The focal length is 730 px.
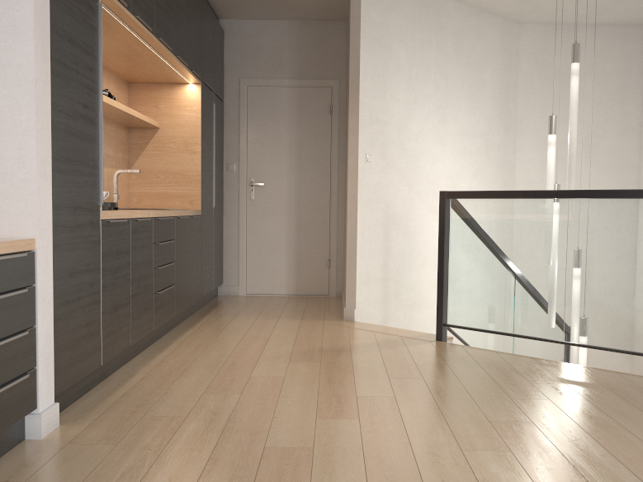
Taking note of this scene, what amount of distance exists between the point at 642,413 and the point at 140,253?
2713 mm

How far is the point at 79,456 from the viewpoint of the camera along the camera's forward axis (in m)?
2.54

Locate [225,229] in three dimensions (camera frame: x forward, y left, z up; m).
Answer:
(7.28, 0.95, 0.12)

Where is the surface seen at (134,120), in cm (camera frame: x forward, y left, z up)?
(549, 140, 90)

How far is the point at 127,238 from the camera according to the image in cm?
389

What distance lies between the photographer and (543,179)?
7206 mm

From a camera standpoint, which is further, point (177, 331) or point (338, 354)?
point (177, 331)

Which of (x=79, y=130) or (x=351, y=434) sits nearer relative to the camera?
(x=351, y=434)

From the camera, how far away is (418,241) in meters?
6.20

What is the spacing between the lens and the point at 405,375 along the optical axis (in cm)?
384

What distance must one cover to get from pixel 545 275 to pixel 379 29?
2488 millimetres

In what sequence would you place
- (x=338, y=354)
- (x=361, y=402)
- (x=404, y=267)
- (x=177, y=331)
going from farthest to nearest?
(x=404, y=267) > (x=177, y=331) > (x=338, y=354) > (x=361, y=402)

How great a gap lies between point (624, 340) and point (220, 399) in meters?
2.23

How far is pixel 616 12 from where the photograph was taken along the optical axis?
6718 mm

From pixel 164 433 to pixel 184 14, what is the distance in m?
3.46

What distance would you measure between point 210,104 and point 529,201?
3.16 m

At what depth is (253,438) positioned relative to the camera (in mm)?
2756

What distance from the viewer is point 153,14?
14.4 feet

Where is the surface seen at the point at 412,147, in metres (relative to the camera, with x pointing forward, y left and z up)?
(6.08, -0.75, 0.78)

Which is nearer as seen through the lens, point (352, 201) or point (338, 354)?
point (338, 354)

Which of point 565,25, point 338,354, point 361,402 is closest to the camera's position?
point 361,402

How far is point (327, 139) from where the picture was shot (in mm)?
7224

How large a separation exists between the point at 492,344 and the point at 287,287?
8.34 ft
